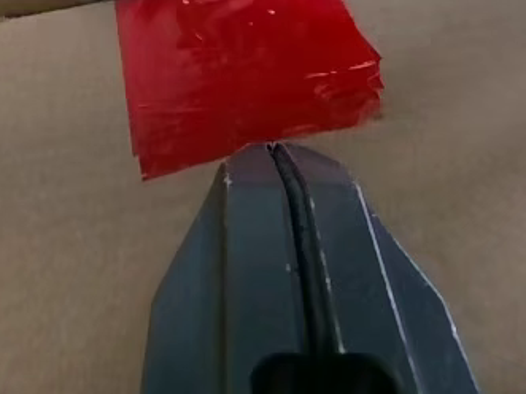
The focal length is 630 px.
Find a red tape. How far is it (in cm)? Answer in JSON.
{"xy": [247, 53], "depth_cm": 11.9}
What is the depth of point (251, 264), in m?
0.064
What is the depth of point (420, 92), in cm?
11.5
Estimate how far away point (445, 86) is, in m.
0.116
